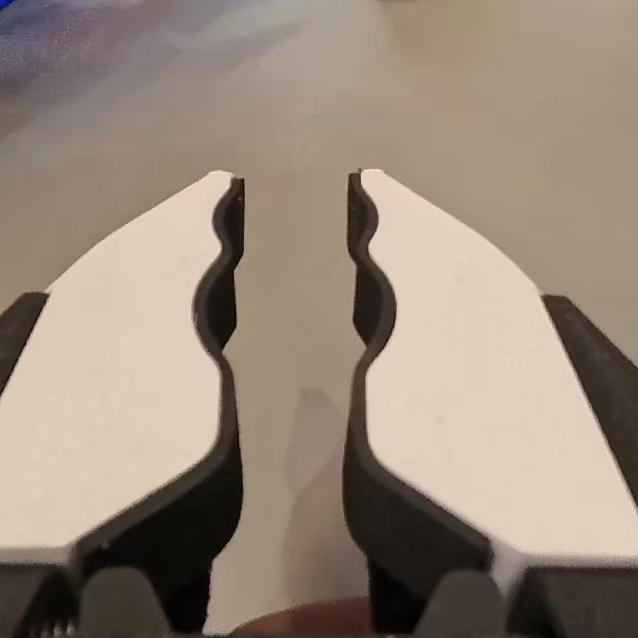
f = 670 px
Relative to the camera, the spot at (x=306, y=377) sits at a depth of 19.1 centimeters.
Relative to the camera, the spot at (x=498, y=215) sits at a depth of 20.8 centimeters.
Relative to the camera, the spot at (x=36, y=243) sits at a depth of 24.8 centimeters.
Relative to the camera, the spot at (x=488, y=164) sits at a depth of 22.1 centimeters.
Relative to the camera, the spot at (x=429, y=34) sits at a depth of 27.1 centimeters.
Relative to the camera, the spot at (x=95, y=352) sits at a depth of 8.4 centimeters.
